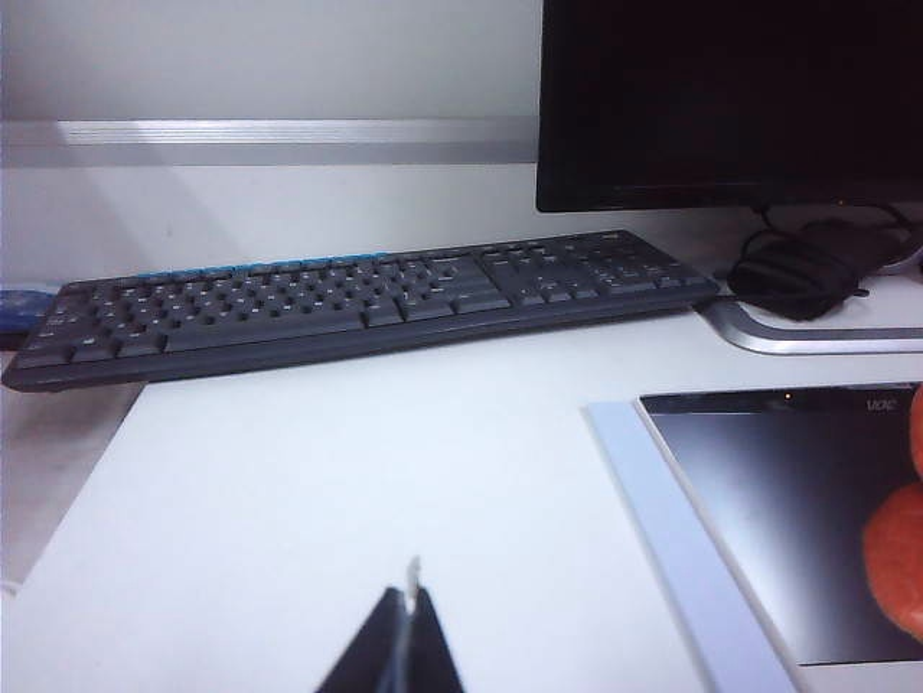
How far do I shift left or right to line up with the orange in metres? 0.177 meters right
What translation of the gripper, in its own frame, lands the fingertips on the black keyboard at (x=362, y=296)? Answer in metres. 0.066 meters left, then 0.098 meters down, then 0.324 meters forward
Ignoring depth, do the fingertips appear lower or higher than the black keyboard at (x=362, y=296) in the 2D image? lower
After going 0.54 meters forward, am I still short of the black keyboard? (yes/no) no
